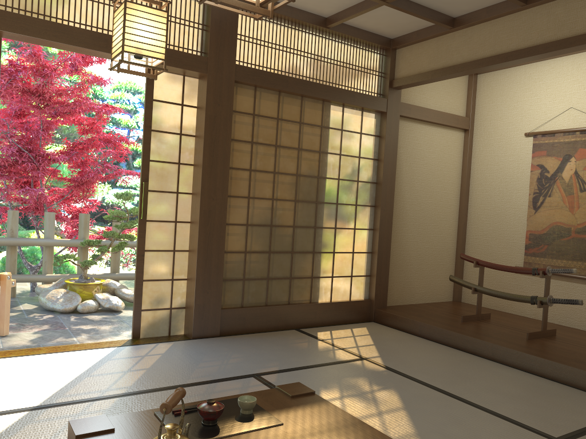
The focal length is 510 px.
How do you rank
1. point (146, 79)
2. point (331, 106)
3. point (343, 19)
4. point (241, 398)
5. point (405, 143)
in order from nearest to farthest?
point (241, 398) < point (146, 79) < point (343, 19) < point (331, 106) < point (405, 143)

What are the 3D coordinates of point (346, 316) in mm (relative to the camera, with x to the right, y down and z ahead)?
(554, 1005, 5259)

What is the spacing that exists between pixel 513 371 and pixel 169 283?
9.41 feet

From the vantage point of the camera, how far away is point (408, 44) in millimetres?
5191

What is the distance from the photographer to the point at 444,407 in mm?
3094

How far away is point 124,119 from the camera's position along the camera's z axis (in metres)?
10.1

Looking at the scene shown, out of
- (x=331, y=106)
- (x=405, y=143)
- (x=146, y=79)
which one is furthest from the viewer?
(x=405, y=143)

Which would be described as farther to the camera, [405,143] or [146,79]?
[405,143]

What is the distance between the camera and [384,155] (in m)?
5.36

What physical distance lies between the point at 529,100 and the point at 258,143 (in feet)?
10.2

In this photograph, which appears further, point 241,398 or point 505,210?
point 505,210

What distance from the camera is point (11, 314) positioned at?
5.17m

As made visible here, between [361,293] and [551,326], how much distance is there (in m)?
1.89

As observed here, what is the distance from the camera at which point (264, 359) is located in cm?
383

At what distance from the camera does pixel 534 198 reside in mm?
5437

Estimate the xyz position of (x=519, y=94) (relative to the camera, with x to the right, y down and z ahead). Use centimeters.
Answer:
(253, -139, 565)

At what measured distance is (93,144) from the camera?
704 centimetres

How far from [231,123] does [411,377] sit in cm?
251

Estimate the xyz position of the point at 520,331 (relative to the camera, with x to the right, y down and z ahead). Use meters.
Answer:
(2.13, 1.05, 4.76)

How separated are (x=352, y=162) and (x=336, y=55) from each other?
1.08 metres

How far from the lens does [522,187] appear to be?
5.58m

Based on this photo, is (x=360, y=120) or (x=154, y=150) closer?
(x=154, y=150)

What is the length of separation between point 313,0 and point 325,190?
1.75 metres
